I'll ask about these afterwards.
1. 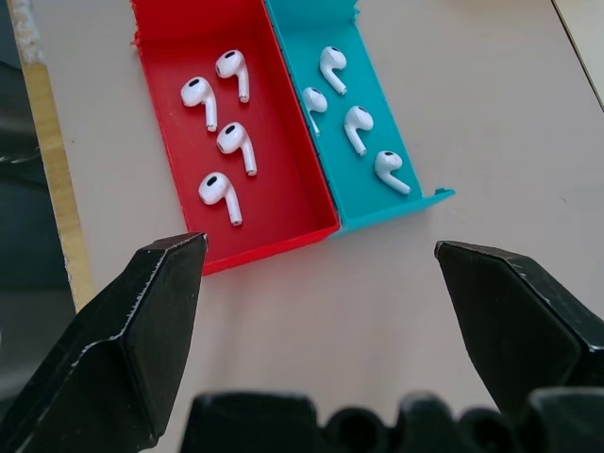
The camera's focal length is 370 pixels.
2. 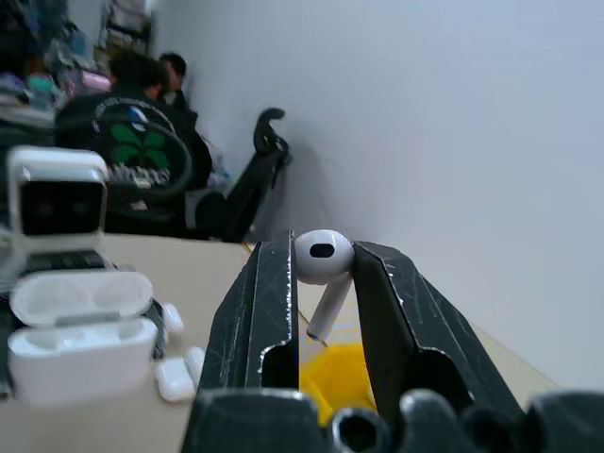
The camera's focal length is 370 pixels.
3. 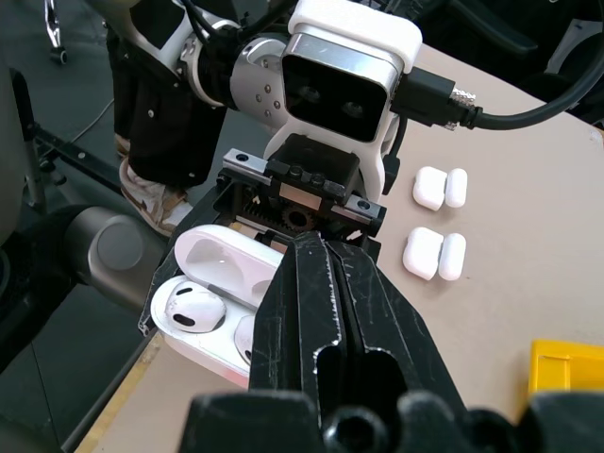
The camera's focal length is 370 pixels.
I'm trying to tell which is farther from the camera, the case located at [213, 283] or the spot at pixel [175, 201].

spot at pixel [175, 201]

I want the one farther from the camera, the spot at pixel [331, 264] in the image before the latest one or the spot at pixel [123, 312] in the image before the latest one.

spot at pixel [123, 312] in the image before the latest one

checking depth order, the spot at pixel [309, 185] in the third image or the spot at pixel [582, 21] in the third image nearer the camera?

spot at pixel [309, 185] in the third image

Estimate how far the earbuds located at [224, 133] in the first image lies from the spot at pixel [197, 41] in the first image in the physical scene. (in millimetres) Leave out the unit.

69

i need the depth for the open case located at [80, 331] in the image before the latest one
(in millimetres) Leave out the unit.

133

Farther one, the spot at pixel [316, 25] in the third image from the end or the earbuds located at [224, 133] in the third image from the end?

spot at pixel [316, 25] in the third image from the end

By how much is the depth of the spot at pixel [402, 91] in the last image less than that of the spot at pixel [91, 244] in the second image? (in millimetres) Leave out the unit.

73

